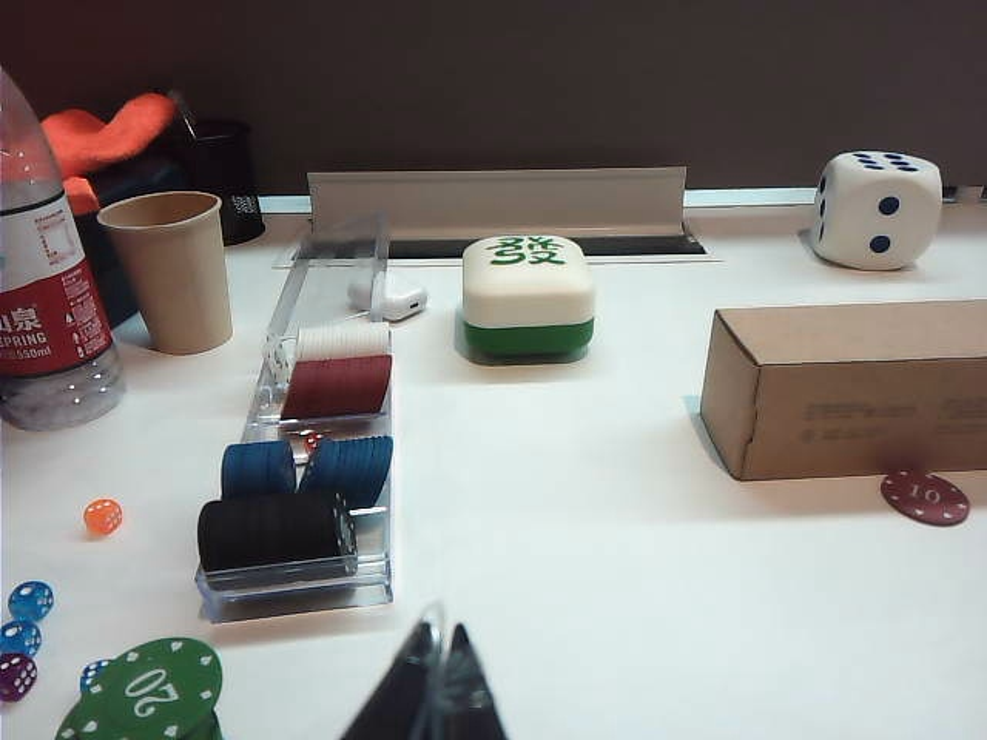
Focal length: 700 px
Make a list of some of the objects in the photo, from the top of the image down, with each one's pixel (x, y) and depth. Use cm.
large white die: [875, 210]; 56.5 cm
brown paper cup: [170, 248]; 43.5 cm
clear plastic chip tray: [321, 273]; 58.6 cm
clear plastic bottle: [60, 364]; 38.4 cm
dark red poker chip: [353, 386]; 37.7 cm
brown cardboard box: [861, 389]; 33.4 cm
blue poker chip: [266, 467]; 30.6 cm
dark red poker chip: [927, 498]; 34.0 cm
small orange die: [101, 517]; 32.5 cm
small blue die: [31, 600]; 28.2 cm
small blue die: [23, 637]; 26.5 cm
green poker chip: [165, 688]; 19.8 cm

